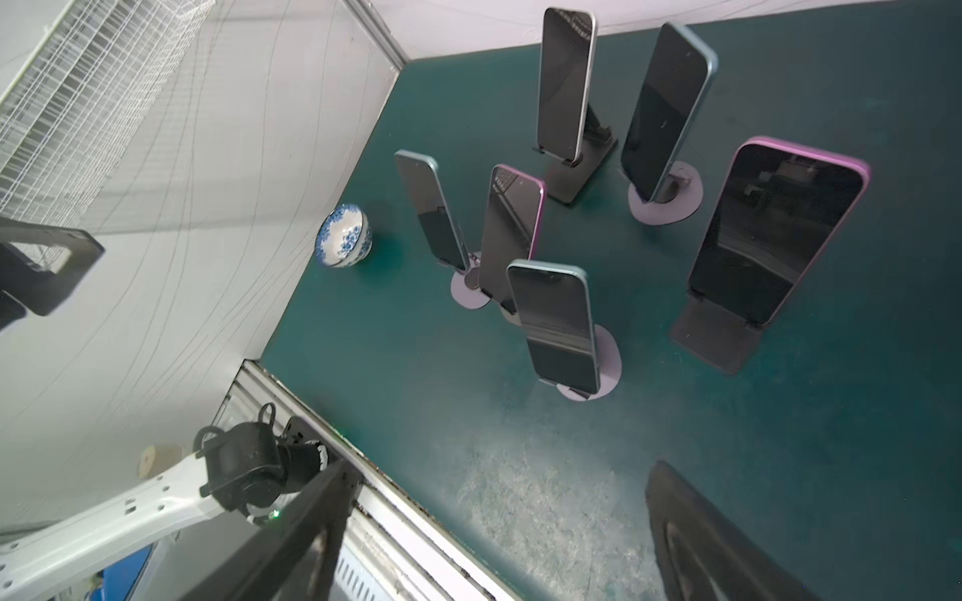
the purple phone @ (793, 189) alignment move from the gripper's centerline (inches): 7.7 to the right; 1.7 up
the lilac round-based phone stand @ (609, 357) depth along approach from the fingertips (inches): 9.9
lateral correction for the lilac round-based phone stand @ (609, 357): right
the grey stand @ (709, 330) left or right of hand: right
TCP to the purple phone @ (793, 189) along tool axis (inches): 6.3
the grey stand @ (709, 330) depth along approach from the fingertips (inches): 9.1
